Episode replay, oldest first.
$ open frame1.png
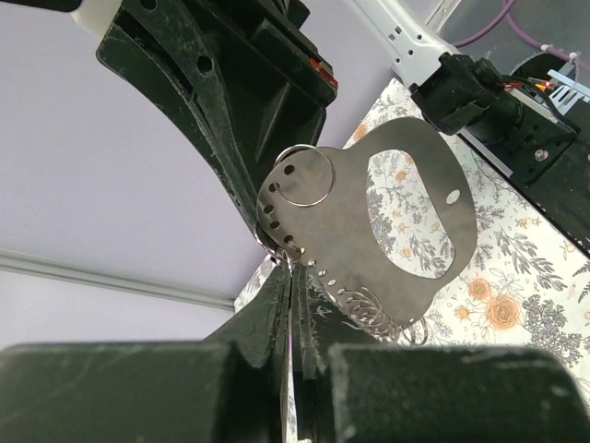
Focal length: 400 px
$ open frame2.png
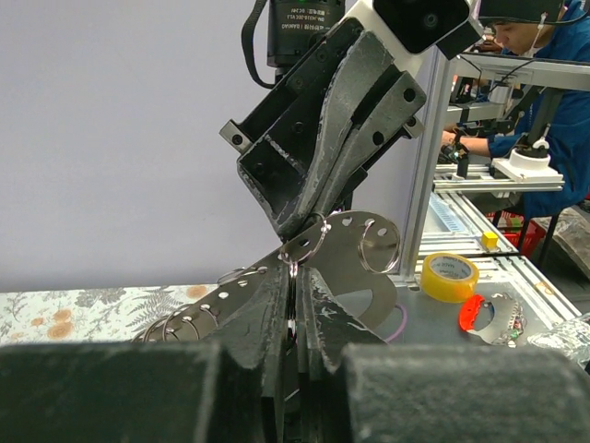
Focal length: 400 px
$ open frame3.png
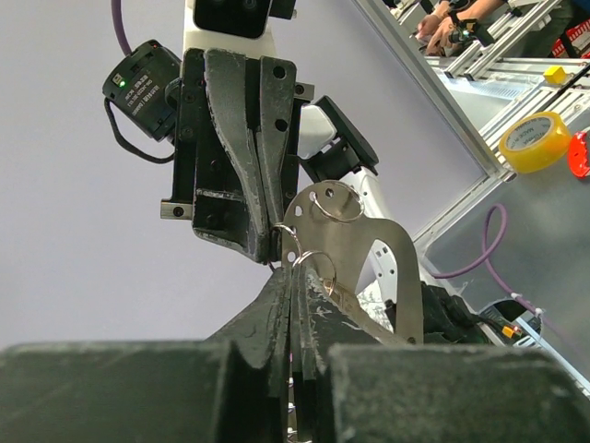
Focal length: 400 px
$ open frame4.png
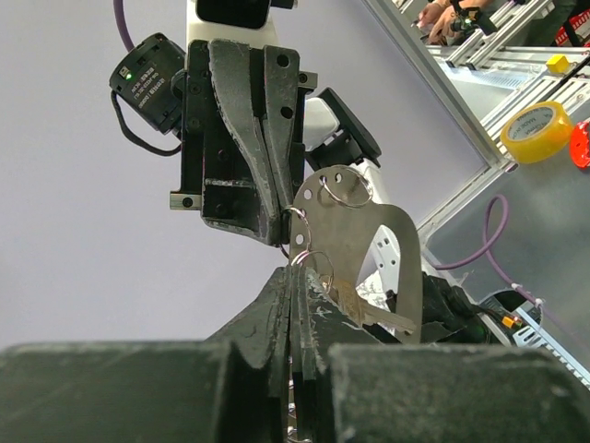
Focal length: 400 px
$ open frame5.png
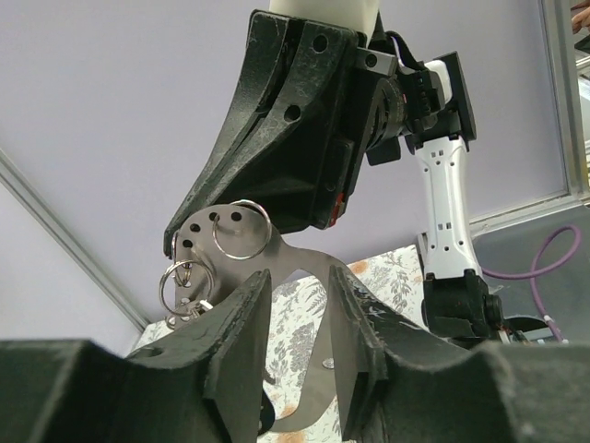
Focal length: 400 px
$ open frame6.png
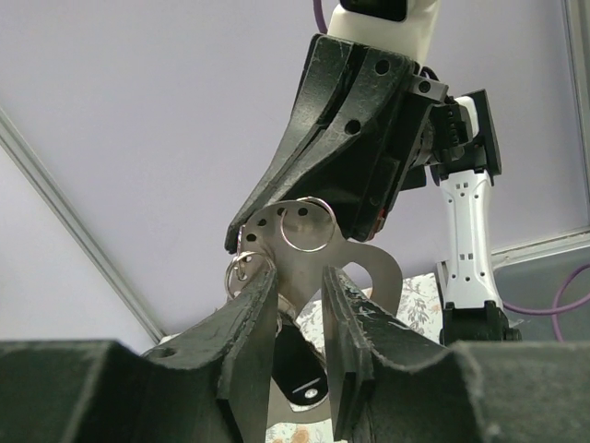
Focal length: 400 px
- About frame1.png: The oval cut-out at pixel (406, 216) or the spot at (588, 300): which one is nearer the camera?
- Between the oval cut-out at pixel (406, 216) and the spot at (588, 300), the one that comes first in depth is the spot at (588, 300).
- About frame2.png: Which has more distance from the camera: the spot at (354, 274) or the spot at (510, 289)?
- Comparing how far the spot at (510, 289) and the spot at (354, 274) are from the camera, the farther is the spot at (510, 289).
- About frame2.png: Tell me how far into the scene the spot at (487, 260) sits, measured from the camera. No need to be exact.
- The depth of the spot at (487, 260) is 871mm.
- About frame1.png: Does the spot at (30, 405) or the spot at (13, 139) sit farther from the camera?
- As for the spot at (30, 405) and the spot at (13, 139), the farther away is the spot at (13, 139).
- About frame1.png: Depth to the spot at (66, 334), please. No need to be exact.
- The camera sees the spot at (66, 334) at a depth of 817mm.
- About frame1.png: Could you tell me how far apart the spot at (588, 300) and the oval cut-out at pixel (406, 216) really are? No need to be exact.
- The vector from the spot at (588, 300) to the oval cut-out at pixel (406, 216) has a length of 287mm.
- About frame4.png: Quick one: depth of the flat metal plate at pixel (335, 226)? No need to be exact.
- The estimated depth of the flat metal plate at pixel (335, 226) from the camera is 161mm.
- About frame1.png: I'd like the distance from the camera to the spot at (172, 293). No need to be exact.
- The camera is separated from the spot at (172, 293) by 1019mm.
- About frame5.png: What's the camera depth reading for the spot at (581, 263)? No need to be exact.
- The z-distance from the camera to the spot at (581, 263) is 579mm.
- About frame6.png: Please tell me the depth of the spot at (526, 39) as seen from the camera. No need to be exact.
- The photo places the spot at (526, 39) at a depth of 585mm.
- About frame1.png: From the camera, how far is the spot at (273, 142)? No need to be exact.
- The spot at (273, 142) has a depth from the camera of 182mm.
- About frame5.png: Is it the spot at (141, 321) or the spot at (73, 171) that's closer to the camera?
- Checking the spot at (141, 321) against the spot at (73, 171), the one with less depth is the spot at (73, 171).
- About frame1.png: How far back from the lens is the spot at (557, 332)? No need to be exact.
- The photo places the spot at (557, 332) at a depth of 406mm.
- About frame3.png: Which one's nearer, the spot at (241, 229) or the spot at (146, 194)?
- Of the spot at (241, 229) and the spot at (146, 194), the lower depth value goes to the spot at (241, 229).
